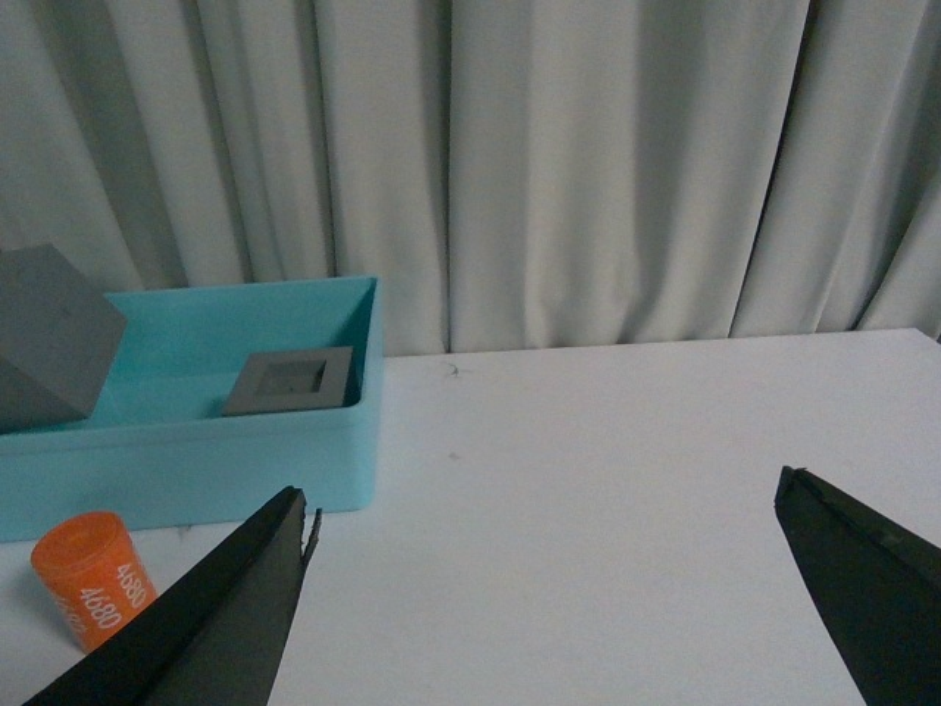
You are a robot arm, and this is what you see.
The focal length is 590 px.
- Horizontal and vertical move so the jaws point at the orange cylinder? A rough figure will do.
- Just 22 cm left and 19 cm down.
- Estimate the camera's range to the orange cylinder. A rough figure will do.
- Maybe 32 cm.
